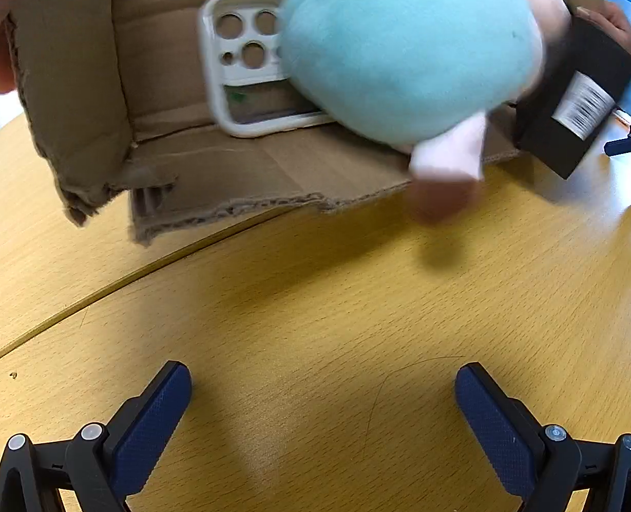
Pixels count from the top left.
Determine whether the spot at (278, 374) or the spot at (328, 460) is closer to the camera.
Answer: Should be the spot at (328, 460).
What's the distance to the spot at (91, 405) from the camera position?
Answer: The spot at (91, 405) sits about 0.108 meters away.
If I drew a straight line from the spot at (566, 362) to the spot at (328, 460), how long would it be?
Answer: Around 0.125 meters, point to point.
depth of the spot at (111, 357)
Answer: That's 0.123 meters.
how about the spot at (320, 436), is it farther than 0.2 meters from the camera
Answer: no
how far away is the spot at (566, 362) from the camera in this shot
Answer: Roughly 0.115 meters.
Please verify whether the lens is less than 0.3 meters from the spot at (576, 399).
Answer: yes
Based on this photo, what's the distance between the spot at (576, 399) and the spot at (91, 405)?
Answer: The distance is about 0.232 meters.
